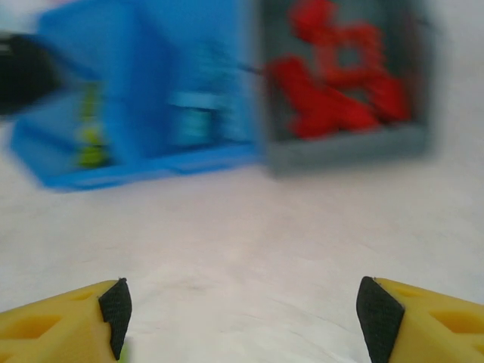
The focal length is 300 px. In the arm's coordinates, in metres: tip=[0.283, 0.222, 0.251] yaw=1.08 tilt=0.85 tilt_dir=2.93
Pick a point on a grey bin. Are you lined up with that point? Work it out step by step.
Grey bin: at (405, 22)
Spot straight below the gripper: (312, 290)
Error right in the picture ≈ 0.115 m
Error up in the picture ≈ 0.237 m
Picture right, in the arm's axes = (cos(yaw), sin(yaw)) = (cos(1.08), sin(1.08)) = (0.471, 0.882)
Picture up, in the arm's axes = (-sin(yaw), cos(yaw)) = (-0.882, 0.471)
Move = error right * picture right + error up * picture up = 0.115 * (0.471, 0.882) + 0.237 * (-0.882, 0.471) = (-0.155, 0.213) m
Goal = tip + move = (0.283, 0.222) + (-0.155, 0.213) = (0.128, 0.435) m
Distance to move = sqrt((-0.155)^2 + 0.213^2) = 0.263 m
Lined up (within 0.02 m)? 0.263 >= 0.02, so no
